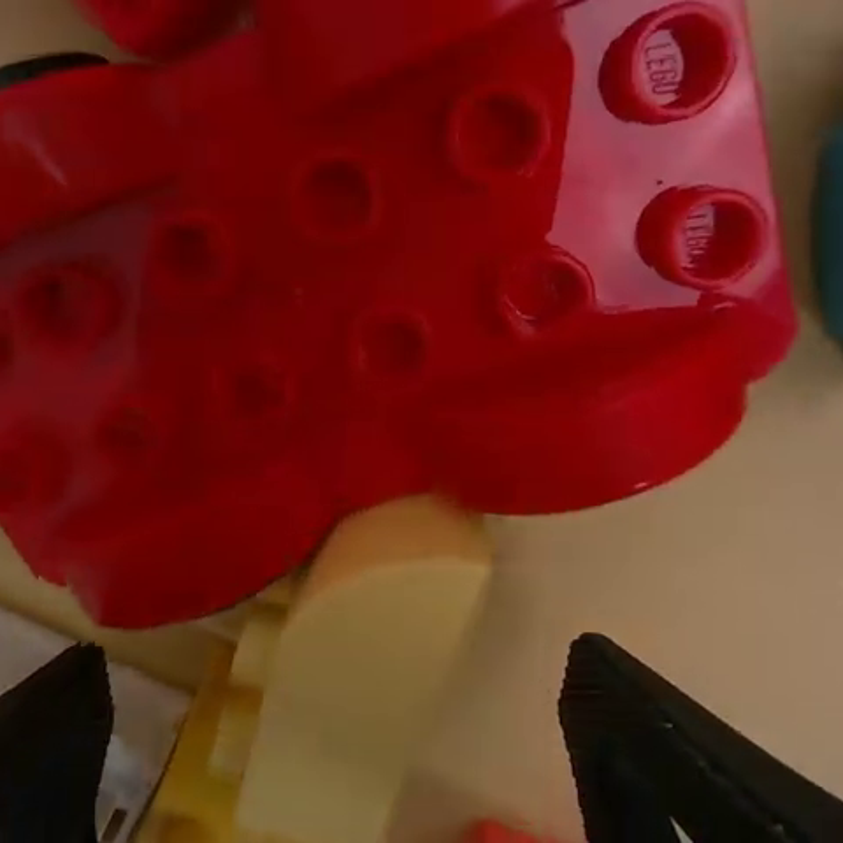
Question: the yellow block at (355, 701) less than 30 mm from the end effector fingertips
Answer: Yes.

